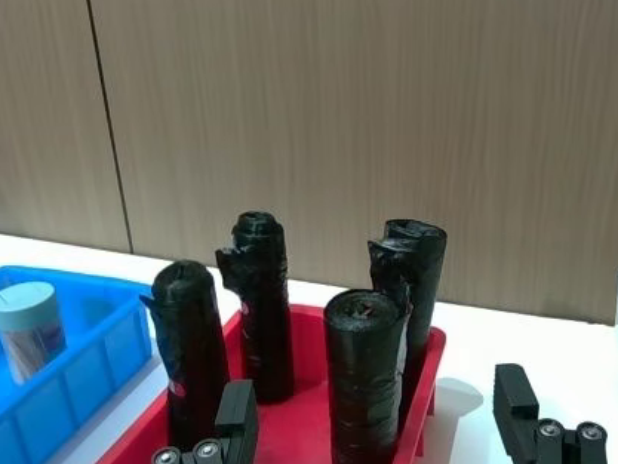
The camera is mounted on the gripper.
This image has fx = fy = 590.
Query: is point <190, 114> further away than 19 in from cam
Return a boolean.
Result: True
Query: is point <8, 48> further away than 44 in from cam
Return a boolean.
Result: False
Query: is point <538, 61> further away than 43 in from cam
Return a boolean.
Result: False
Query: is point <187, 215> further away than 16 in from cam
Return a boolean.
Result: True
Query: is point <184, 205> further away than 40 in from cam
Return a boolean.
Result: False
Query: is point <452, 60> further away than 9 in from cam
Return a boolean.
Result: True
